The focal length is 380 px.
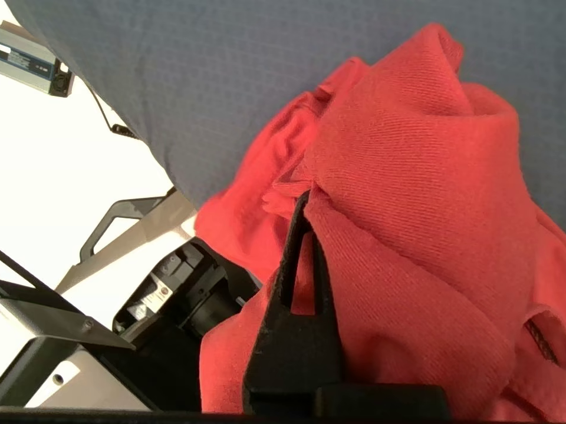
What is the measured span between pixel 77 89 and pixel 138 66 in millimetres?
845

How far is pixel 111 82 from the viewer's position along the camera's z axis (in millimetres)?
266

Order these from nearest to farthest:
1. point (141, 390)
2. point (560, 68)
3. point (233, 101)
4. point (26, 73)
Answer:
point (560, 68) → point (233, 101) → point (141, 390) → point (26, 73)

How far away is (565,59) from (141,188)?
915mm

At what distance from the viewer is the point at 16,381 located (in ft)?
1.139

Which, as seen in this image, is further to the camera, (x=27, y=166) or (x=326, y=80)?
(x=27, y=166)

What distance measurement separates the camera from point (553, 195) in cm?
19.3

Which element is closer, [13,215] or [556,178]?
[556,178]

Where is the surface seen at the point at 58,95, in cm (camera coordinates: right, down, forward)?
(-55.9, -29.0, 98.2)

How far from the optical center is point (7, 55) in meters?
1.007

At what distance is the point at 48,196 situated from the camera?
1055 millimetres

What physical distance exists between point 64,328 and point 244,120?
0.898 ft

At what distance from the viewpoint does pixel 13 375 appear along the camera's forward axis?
34.5 centimetres

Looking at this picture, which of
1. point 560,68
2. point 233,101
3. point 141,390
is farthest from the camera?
point 141,390

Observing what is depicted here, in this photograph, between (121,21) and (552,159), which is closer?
(552,159)

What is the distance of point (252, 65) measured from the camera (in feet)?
0.742

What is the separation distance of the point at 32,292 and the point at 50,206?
79.4cm

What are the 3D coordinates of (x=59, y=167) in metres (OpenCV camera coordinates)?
(-0.578, -0.116, 1.024)

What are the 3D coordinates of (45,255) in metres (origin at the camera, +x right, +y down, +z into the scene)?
(-0.665, 0.123, 1.110)

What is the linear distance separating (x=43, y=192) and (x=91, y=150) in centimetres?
20.4

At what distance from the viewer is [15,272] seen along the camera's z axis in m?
0.376

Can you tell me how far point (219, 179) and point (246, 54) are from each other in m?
0.079

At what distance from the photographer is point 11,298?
0.347 m
